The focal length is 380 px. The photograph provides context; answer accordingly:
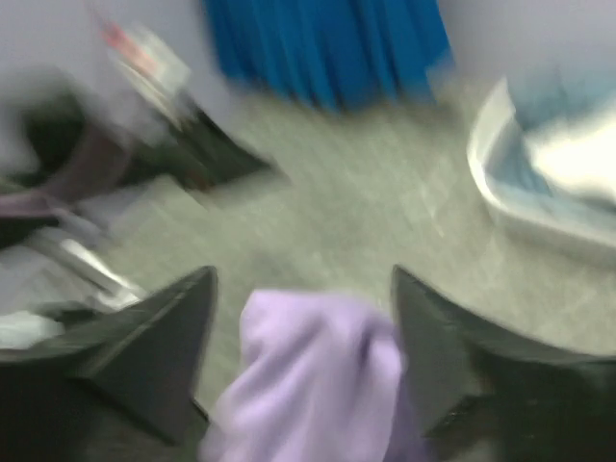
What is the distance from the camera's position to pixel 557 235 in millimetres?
494

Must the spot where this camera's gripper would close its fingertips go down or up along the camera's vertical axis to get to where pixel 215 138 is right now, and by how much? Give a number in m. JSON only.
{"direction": "up", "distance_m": 0.104}

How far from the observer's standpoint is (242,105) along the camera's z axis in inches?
31.84

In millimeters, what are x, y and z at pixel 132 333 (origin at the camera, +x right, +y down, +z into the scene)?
(-41, 23, 85)

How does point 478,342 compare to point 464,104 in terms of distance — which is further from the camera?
point 464,104

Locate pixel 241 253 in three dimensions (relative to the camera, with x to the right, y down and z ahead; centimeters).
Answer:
(-12.0, 3.9, 61.2)

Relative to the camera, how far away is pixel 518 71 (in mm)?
631

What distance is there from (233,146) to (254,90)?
51.4cm

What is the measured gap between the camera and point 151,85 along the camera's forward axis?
339 millimetres

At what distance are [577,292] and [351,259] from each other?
285 millimetres

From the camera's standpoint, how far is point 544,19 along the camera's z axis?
0.55 m

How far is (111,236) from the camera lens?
71.2cm

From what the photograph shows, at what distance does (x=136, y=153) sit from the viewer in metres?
0.34

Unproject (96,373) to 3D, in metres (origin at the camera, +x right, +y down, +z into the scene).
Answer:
(-0.042, 0.027, 0.071)

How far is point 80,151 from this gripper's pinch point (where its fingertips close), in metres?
0.26

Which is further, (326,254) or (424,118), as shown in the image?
(424,118)

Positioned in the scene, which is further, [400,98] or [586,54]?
[400,98]

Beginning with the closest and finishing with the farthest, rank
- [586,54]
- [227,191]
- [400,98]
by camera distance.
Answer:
[227,191], [586,54], [400,98]

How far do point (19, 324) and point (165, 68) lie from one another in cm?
33.9

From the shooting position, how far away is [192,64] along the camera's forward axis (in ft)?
2.51

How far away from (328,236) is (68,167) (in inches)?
14.22

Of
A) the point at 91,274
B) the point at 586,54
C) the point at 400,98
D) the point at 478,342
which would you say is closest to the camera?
the point at 478,342

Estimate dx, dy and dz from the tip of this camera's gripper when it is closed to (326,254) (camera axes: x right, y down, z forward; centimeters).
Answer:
(2.2, 2.0, 42.1)

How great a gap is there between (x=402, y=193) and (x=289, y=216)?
0.18m

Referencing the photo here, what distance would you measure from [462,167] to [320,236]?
24.3 cm

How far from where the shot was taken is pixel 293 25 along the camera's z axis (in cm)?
61.7

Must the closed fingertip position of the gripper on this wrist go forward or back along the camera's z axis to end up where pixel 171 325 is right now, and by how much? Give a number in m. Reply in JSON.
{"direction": "back", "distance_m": 0.043}
